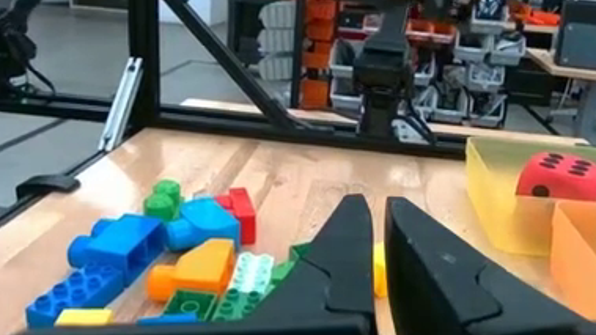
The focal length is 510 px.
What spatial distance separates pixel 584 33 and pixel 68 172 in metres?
2.20

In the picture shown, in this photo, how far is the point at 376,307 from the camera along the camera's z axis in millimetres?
420

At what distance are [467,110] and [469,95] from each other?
7.2cm

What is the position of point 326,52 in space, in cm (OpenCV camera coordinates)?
(15.2, -60.2, 262.4)

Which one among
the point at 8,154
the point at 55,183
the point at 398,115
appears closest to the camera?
the point at 55,183

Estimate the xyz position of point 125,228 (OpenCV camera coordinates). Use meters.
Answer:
(-0.148, 0.052, 0.454)

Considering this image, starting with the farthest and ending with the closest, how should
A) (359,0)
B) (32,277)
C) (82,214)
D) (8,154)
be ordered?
(8,154) > (82,214) > (359,0) > (32,277)

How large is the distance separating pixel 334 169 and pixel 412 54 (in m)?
0.21

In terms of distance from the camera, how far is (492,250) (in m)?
0.51

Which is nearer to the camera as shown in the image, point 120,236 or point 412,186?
point 120,236

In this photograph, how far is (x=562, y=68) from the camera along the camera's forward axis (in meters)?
2.12

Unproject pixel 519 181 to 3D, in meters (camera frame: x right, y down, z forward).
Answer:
(0.237, 0.015, 0.529)

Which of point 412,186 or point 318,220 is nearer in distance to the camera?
point 318,220

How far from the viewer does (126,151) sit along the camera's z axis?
70.3 cm

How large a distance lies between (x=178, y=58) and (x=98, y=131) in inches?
123.76

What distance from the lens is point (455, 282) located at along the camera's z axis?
68mm

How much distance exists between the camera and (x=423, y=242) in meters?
0.08

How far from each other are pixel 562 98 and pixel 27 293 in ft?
12.00

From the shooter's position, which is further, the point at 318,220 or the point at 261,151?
the point at 261,151

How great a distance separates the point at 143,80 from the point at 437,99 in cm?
180.8

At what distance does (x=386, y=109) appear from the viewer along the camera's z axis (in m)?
0.76

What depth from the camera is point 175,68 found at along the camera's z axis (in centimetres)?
368.1

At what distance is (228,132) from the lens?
787 mm
